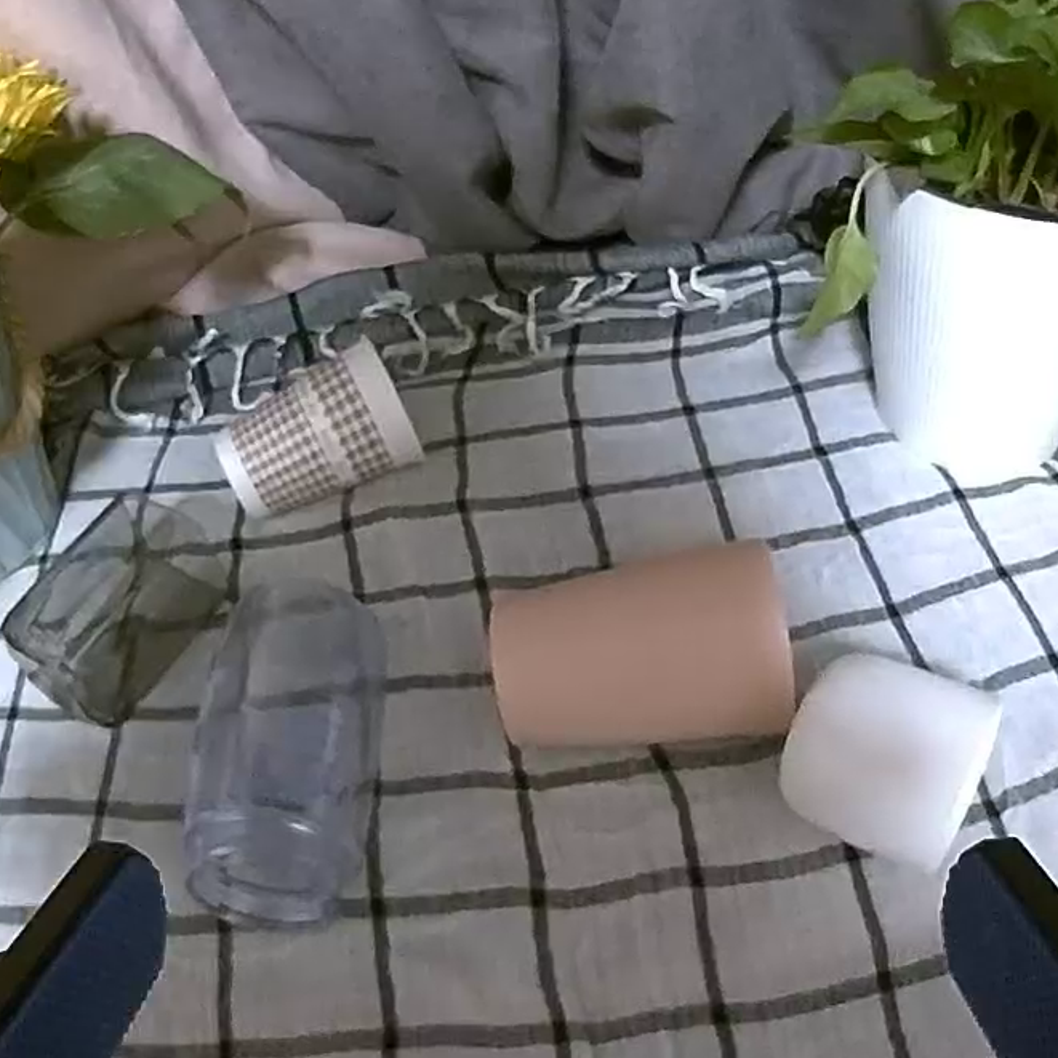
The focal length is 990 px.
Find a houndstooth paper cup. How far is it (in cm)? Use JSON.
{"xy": [338, 428], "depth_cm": 47.3}
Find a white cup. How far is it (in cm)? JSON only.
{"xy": [889, 745], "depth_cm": 31.1}
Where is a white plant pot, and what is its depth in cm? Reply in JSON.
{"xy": [996, 311], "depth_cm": 39.4}
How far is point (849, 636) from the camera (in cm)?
41.4
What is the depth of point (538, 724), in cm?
36.0
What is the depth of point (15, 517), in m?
0.489
